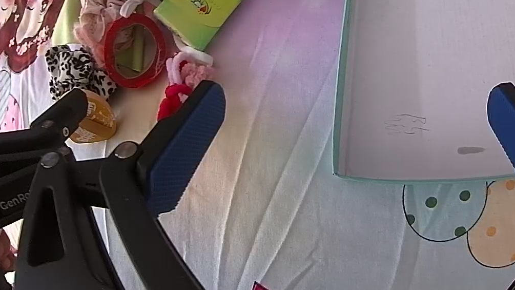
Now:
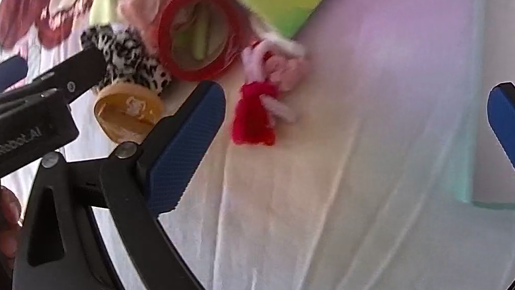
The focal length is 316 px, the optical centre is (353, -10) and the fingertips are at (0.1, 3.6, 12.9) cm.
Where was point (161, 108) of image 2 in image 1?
[109, 110]
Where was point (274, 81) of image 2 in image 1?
[188, 83]
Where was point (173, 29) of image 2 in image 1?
[116, 47]
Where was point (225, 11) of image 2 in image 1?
[153, 31]
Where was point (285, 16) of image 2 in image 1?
[197, 33]
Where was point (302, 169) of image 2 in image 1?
[214, 154]
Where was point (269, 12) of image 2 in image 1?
[184, 29]
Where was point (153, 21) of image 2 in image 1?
[101, 41]
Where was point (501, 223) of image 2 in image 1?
[381, 200]
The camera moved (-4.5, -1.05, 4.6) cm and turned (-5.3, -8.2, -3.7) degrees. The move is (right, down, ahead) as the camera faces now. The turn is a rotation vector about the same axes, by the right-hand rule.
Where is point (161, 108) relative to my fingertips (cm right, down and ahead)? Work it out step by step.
In image 1: (109, 110)
Lens distortion: too large to triangulate
Depth ≈ 15.5 cm
Right of the camera ≈ -11.5 cm
Down from the camera ≈ 7.0 cm
Offset = (right, down, depth) - fingertips = (-11.5, 7.0, 15.5) - (0.1, 3.6, 12.9) = (-11.6, 3.4, 2.6) cm
Is that point where the fingertips would close? no
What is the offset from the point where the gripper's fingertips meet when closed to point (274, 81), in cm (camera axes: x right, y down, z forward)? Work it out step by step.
In image 1: (188, 83)
Lens distortion: too large to triangulate
Depth ≈ 15.9 cm
Right of the camera ≈ -4.1 cm
Down from the camera ≈ 4.8 cm
Offset = (right, down, depth) - fingertips = (-4.1, 4.8, 15.9) - (0.1, 3.6, 12.9) = (-4.2, 1.2, 3.0) cm
Is that point where the fingertips would close? no
